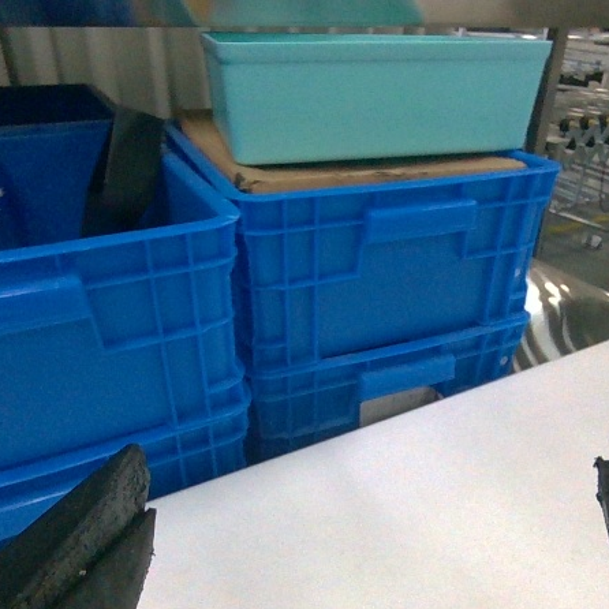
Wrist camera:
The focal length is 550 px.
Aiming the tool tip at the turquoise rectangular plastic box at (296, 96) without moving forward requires 0.035 meters left and 0.010 meters up.
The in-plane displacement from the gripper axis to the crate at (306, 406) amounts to 0.029 meters left and 0.248 meters down.
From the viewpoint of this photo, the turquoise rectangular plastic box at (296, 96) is 0.472 meters away.
